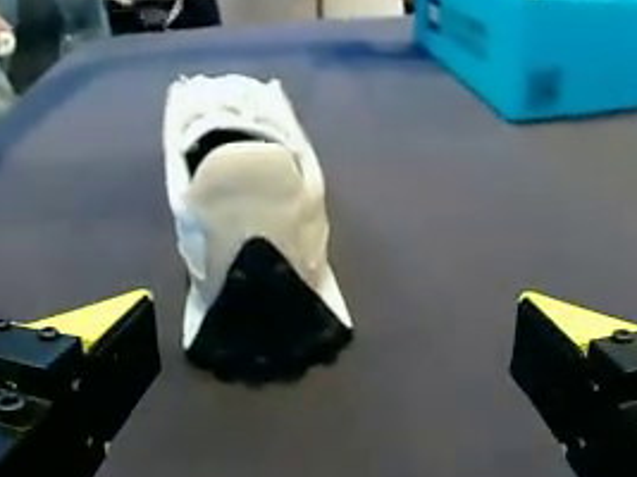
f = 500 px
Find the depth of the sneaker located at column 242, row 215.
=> About 22.1cm
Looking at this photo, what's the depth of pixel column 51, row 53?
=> About 205.9cm
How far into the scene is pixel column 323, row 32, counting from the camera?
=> About 88.1cm
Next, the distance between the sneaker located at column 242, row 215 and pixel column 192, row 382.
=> About 10.4cm
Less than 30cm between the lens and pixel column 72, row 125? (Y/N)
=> N
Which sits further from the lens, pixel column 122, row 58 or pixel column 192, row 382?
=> Pixel column 122, row 58
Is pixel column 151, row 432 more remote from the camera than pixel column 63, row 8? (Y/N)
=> N
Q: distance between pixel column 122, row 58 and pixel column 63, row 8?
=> About 161.2cm
